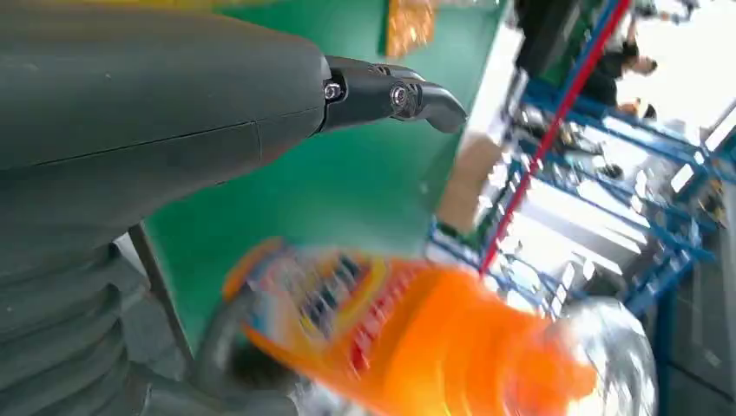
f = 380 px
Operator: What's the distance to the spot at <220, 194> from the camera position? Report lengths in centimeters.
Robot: 36.3 cm
